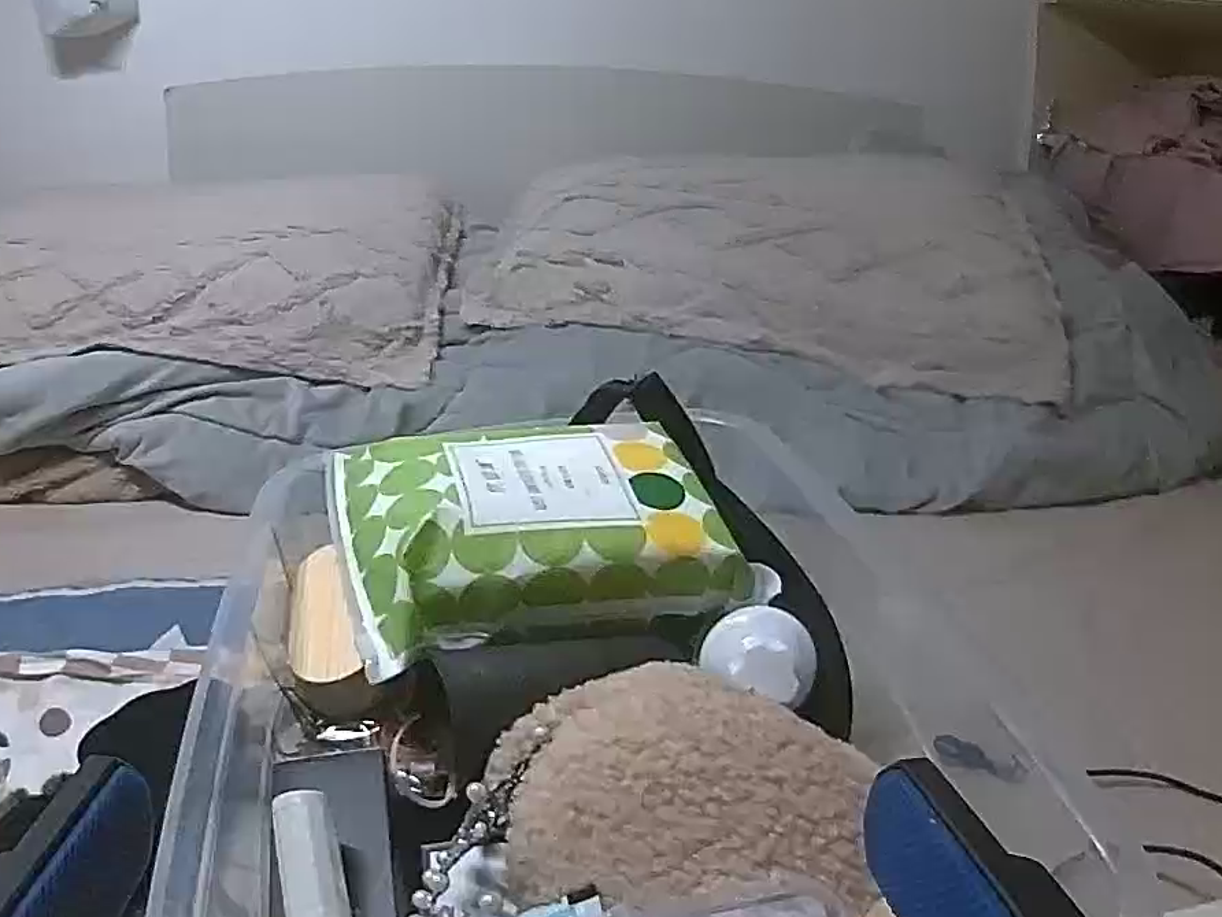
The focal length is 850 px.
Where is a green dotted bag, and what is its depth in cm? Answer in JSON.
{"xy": [493, 528], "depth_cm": 34.2}
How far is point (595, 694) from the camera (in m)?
0.273
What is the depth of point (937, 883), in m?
0.086
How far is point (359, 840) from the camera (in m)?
0.268
